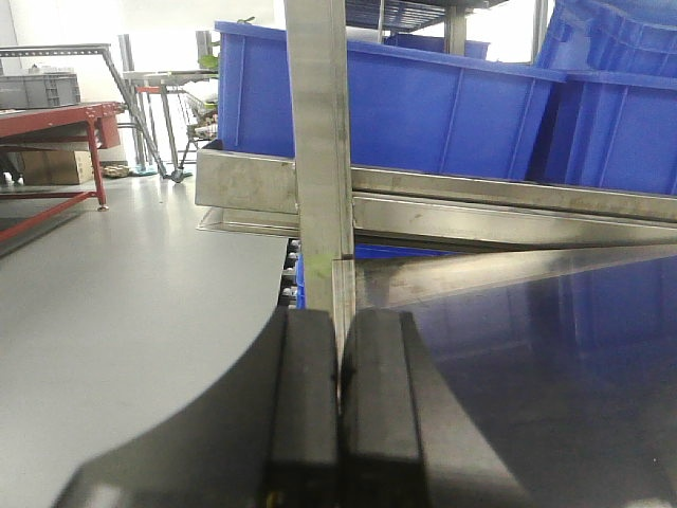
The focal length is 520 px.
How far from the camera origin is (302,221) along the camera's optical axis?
0.60 meters

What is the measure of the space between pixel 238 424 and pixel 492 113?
704 mm

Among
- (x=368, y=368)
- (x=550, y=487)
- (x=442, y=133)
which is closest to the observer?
(x=368, y=368)

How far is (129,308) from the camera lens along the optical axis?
6.737ft

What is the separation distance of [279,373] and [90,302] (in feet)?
7.41

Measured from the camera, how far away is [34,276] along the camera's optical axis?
2.43 metres

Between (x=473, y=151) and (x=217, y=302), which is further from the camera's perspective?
(x=217, y=302)

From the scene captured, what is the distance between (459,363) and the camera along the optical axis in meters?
0.38

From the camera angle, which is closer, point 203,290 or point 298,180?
point 298,180

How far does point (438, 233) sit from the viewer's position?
2.036 feet

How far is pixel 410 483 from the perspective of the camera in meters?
0.07

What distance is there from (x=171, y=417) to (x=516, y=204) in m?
0.63

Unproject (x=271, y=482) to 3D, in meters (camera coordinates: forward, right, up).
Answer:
(0.068, -0.007, -0.032)

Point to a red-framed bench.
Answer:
(53, 118)

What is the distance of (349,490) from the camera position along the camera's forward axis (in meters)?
0.07

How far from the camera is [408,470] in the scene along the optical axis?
7.0 cm

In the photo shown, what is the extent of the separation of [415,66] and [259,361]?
2.122 ft

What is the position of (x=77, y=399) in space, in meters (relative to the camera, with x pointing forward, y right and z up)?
(1.483, -0.700, -0.473)

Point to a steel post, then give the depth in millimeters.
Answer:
(318,159), 578 millimeters
